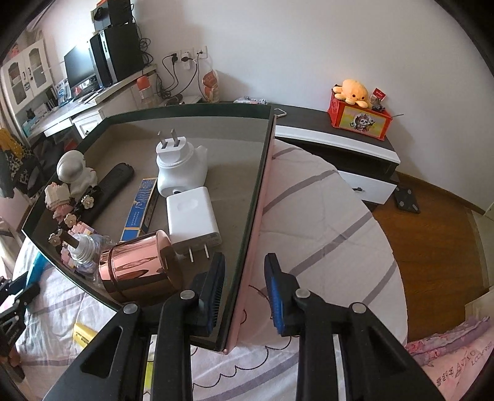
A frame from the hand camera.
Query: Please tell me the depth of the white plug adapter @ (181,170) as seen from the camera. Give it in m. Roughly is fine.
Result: Somewhere near 0.16 meters.
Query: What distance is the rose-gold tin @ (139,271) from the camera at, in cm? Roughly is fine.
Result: It's 10 centimeters away.
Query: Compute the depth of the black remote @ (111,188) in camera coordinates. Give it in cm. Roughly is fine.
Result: 19 centimeters.
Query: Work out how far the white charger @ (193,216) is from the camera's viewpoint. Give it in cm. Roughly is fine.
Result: I'd say 15 centimeters.
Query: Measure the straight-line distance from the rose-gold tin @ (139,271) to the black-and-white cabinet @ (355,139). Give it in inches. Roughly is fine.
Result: Roughly 40 inches.
